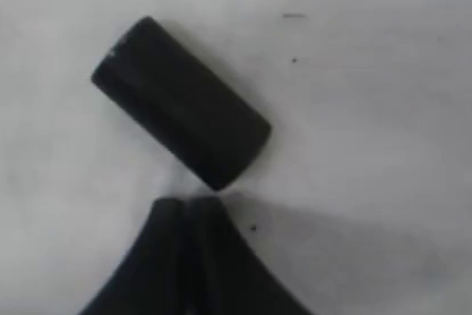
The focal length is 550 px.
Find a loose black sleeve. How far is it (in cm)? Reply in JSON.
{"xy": [185, 104], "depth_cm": 11.1}
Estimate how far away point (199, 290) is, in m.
0.098
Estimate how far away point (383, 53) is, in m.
0.125
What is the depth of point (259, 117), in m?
0.117
